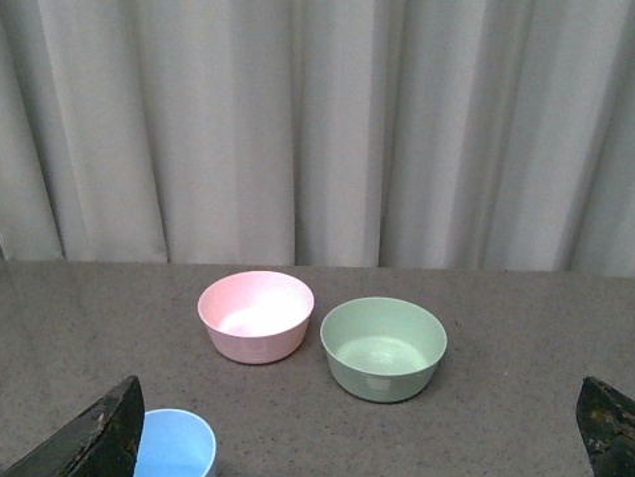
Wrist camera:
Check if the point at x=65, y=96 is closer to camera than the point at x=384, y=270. yes
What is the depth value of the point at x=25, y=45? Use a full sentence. Measured from the camera, the point at x=25, y=45 is 0.590 m away.
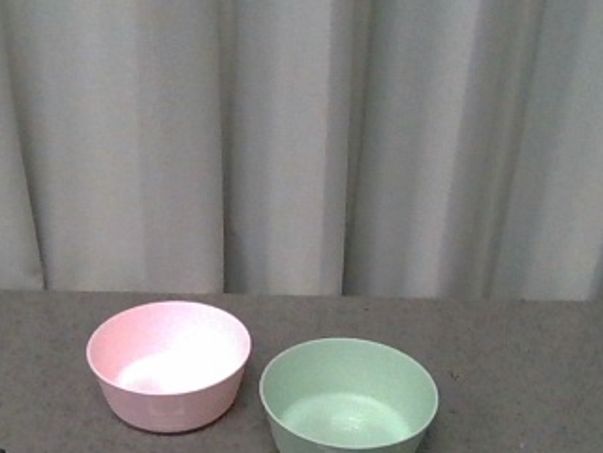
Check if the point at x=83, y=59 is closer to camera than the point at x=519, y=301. yes
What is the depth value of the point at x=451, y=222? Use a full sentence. Measured from the camera, the point at x=451, y=222 is 0.698 m away.
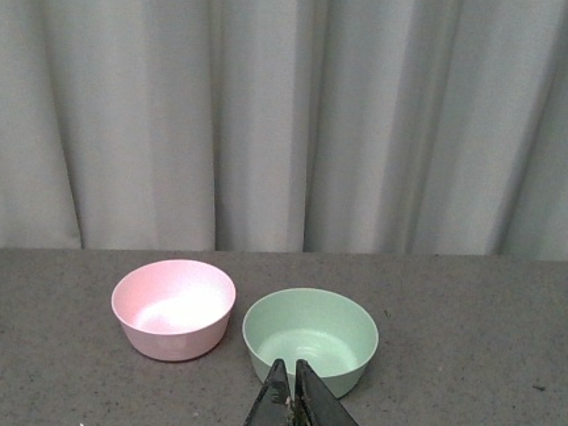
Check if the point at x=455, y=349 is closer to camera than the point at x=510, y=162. yes
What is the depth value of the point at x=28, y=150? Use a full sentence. Measured from the camera, the point at x=28, y=150 is 0.577 m away.
